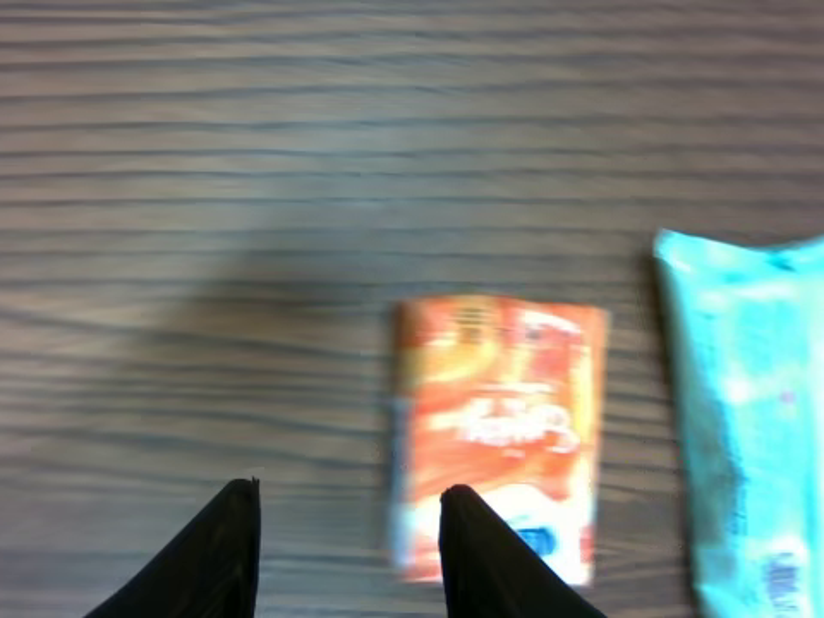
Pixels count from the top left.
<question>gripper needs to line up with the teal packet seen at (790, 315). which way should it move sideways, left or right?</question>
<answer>right</answer>
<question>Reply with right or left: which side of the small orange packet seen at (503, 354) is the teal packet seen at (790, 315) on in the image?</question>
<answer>right</answer>
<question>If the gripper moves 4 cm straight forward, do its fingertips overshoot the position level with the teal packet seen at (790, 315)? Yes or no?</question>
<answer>No</answer>
